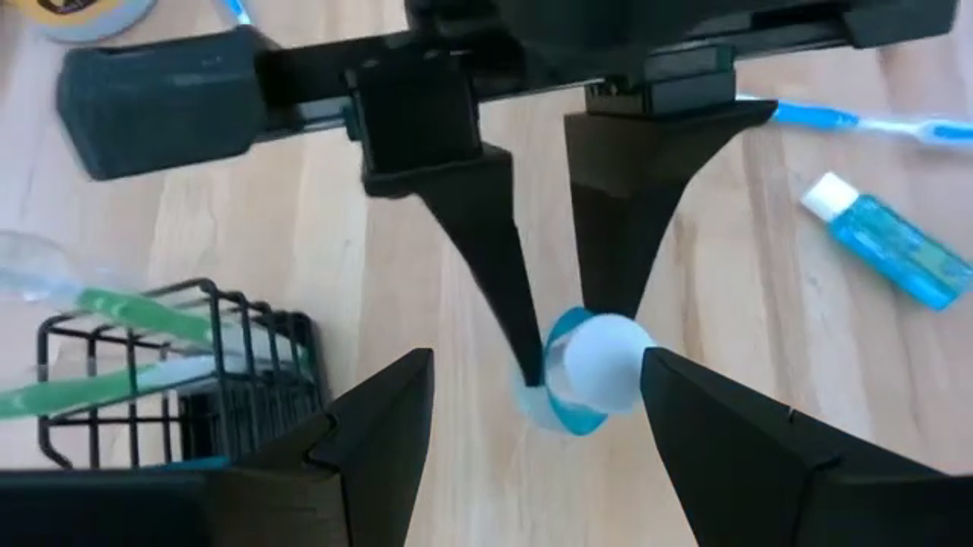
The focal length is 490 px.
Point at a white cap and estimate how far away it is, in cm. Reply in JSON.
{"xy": [832, 195], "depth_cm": 27.4}
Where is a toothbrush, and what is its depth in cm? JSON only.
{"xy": [934, 131], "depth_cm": 29.2}
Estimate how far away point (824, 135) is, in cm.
30.3
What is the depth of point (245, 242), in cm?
30.8
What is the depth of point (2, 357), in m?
0.30
